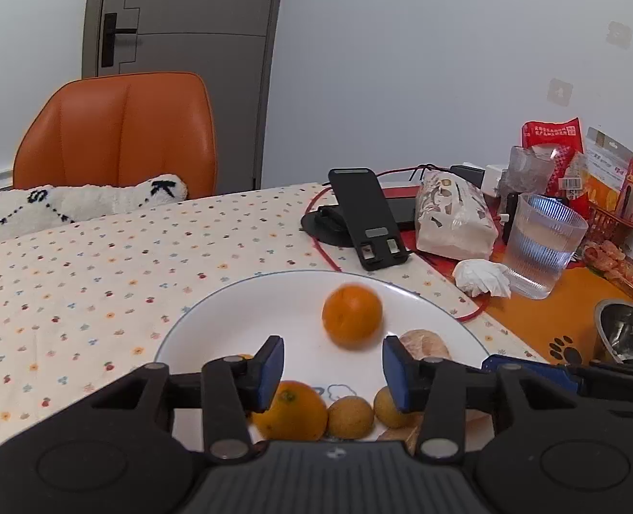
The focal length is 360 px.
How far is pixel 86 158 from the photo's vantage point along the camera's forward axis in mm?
625

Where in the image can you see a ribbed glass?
(543,245)

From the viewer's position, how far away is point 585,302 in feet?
1.167

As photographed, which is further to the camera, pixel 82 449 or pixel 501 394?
pixel 501 394

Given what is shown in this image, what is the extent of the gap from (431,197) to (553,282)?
17.8cm

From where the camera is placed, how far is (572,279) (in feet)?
1.322

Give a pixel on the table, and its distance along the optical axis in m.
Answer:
[73, 284], 0.280 m

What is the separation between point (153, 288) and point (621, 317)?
460 mm

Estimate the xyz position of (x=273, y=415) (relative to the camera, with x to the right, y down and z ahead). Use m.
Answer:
(-0.022, 0.079, 0.167)

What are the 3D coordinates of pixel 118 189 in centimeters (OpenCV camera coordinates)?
(-37.8, -12.9, 60.3)

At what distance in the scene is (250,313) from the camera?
0.245 m

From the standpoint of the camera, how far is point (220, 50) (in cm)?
140.0

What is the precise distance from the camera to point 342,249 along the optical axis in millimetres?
389

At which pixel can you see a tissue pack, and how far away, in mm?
(453, 221), 366 mm

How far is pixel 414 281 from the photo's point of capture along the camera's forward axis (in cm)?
34.7

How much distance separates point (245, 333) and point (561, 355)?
0.933 ft

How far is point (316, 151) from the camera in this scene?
1.396 metres

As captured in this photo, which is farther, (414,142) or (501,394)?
(414,142)

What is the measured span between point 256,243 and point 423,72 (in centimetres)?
80.4

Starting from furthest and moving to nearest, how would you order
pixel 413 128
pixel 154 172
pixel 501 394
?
pixel 413 128
pixel 154 172
pixel 501 394
